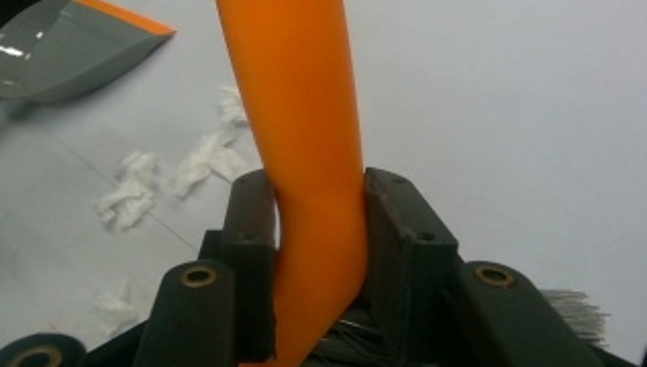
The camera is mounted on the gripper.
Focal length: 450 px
please estimate depth for the spot at pixel (x=435, y=270)
Answer in inches. Answer in a sentence. -> The spot at pixel (x=435, y=270) sits about 3 inches away.
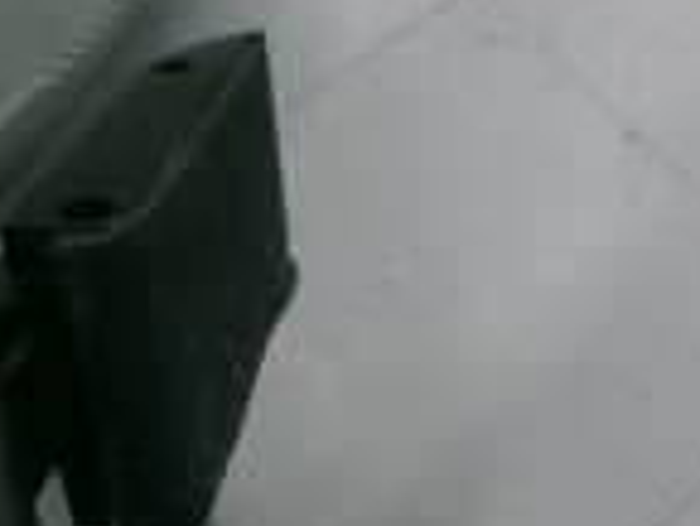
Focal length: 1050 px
please estimate depth for the spot at pixel (x=70, y=354)
Answer in inches. Answer in a sentence. -> The spot at pixel (x=70, y=354) sits about 3 inches away.
